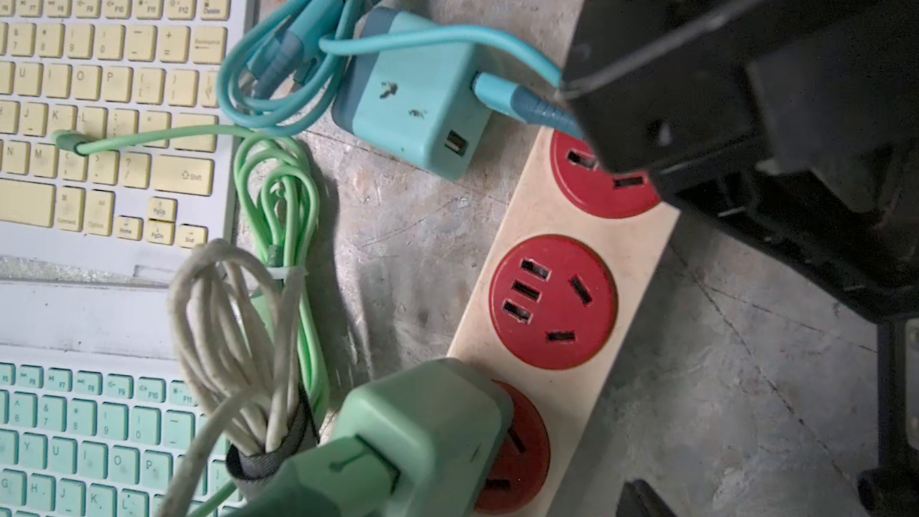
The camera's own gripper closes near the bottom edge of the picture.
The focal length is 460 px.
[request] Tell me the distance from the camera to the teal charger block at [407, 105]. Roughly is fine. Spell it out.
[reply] fourteen centimetres
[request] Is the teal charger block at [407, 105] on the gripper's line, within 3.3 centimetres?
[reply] no
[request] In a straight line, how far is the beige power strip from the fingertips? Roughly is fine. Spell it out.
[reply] eight centimetres
